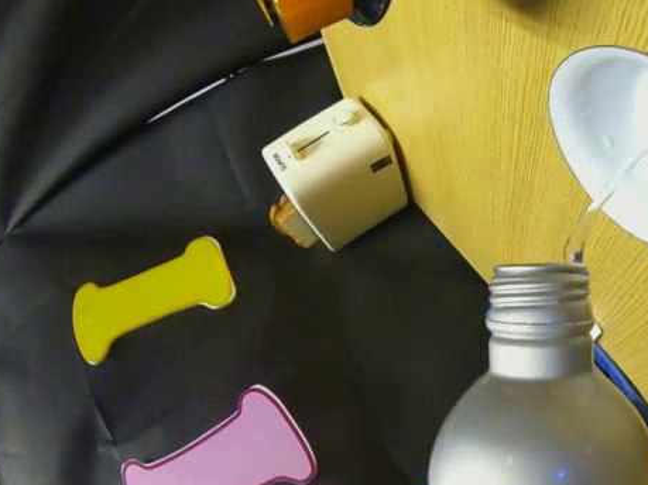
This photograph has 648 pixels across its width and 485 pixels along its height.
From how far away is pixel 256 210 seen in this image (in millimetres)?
700

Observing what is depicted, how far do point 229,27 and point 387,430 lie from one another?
69.8cm

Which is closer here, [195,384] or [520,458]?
[520,458]

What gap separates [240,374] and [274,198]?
291 millimetres

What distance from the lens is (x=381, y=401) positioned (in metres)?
0.50

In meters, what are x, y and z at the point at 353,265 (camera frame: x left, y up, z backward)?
(-0.042, -0.037, -0.637)

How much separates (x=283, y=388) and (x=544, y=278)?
0.50m

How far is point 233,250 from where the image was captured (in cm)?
67.7

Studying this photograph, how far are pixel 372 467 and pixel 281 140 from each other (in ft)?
1.52

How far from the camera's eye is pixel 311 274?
0.64 meters

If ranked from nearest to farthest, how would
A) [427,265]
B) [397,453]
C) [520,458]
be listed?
[520,458] < [397,453] < [427,265]

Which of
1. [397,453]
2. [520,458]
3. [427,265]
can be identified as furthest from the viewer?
[427,265]

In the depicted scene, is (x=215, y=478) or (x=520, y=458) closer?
(x=520, y=458)

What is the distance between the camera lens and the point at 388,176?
60.0cm

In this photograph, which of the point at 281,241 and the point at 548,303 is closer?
the point at 548,303

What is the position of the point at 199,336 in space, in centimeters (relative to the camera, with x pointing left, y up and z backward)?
(18.4, -13.6, -61.2)

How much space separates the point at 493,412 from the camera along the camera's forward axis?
8.3 centimetres

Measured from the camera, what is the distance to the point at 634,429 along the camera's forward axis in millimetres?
71

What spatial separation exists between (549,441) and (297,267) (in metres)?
0.58

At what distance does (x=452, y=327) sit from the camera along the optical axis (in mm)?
536

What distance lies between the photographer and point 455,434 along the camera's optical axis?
0.09 metres

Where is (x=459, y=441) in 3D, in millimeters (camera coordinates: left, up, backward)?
(-26, -49, -86)

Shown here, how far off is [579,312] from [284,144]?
1.781 feet
